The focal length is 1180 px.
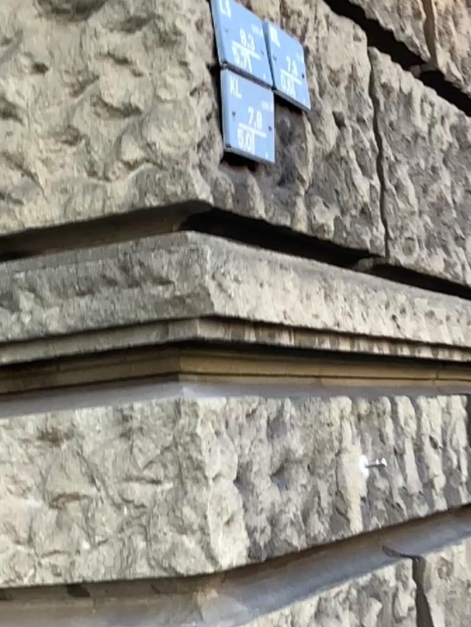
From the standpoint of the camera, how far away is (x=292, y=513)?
1.80 m

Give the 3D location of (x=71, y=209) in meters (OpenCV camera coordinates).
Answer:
(-0.23, -0.15, 1.71)

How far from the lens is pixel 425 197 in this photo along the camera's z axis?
252 cm

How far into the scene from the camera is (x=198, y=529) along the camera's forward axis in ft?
5.19

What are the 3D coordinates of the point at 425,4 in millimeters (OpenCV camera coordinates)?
(455, -745, 2794)

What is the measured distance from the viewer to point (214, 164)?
5.58 ft

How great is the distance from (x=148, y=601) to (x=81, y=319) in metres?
0.42

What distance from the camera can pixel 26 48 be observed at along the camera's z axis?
69.6 inches

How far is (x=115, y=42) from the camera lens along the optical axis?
1.70 metres

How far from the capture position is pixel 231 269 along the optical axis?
5.73 feet

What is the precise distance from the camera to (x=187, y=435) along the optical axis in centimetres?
160

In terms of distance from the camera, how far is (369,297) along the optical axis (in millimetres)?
2117

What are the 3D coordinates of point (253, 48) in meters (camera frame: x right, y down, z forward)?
(0.03, -0.41, 1.83)
